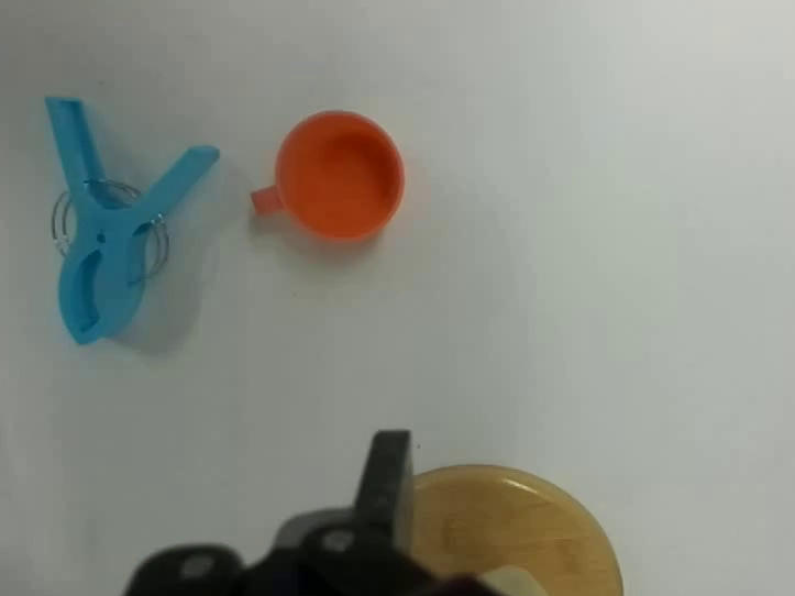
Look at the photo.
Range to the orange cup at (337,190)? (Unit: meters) 0.388 meters
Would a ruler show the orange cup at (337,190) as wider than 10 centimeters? no
